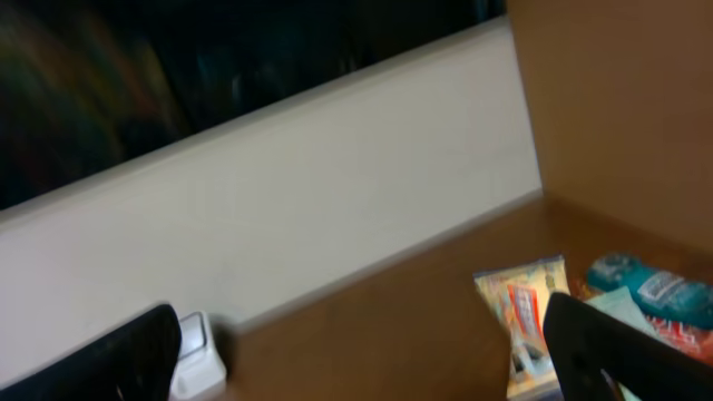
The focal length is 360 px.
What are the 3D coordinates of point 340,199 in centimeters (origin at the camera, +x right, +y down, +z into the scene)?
(-2.5, 0.2, 70.9)

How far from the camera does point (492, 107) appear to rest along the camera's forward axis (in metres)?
0.737

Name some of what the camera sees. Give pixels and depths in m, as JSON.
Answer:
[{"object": "yellow snack bag", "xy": [516, 318], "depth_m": 0.476}, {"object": "brown wall panel", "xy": [624, 100], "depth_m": 0.550}, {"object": "white barcode scanner", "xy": [199, 355], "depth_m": 0.583}, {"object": "teal packet", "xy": [654, 291], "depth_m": 0.459}]

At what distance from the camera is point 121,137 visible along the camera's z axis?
62.0 centimetres

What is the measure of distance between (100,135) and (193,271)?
28.5 centimetres

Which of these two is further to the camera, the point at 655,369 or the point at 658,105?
the point at 658,105

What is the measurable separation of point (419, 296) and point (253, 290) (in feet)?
1.069

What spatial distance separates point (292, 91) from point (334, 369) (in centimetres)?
47.8

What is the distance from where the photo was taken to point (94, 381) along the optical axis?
0.213 ft

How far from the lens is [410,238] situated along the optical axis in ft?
2.533

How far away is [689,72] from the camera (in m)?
0.455

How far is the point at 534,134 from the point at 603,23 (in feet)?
0.880

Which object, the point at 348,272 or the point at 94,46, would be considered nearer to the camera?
the point at 94,46

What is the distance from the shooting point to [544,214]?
0.722 metres

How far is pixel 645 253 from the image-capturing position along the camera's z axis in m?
0.552

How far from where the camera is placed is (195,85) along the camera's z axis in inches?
24.58

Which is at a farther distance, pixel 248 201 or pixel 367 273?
pixel 367 273

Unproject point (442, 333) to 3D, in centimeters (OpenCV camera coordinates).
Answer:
(13.5, 20.2, 54.1)
